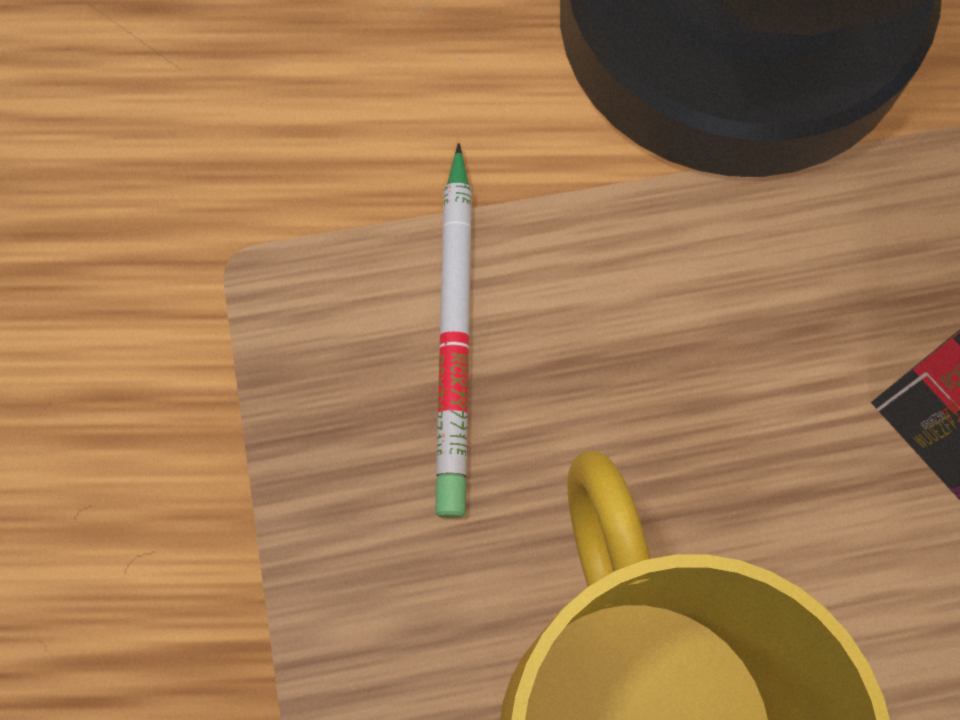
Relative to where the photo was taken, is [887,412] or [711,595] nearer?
[711,595]

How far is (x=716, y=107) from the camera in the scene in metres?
0.38

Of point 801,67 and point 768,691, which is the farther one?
point 801,67

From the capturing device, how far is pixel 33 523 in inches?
14.69

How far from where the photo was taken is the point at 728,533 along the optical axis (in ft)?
1.22

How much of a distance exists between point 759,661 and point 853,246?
0.503ft

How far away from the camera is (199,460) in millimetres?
380

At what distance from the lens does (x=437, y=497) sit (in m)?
0.37

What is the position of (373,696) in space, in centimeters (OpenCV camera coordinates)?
(-3.3, 10.5, 35.6)

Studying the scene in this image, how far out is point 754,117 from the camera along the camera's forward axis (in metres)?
0.38

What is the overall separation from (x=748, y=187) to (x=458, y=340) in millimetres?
121

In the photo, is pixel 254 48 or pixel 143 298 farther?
pixel 254 48

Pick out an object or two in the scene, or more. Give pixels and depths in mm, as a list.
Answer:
- pen [454,344]: 380 mm

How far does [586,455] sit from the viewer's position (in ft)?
1.00

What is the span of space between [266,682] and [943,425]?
0.744ft

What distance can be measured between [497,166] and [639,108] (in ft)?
0.18

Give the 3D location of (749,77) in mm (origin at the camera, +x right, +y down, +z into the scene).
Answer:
(91, -95, 383)

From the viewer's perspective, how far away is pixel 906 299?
1.302 ft
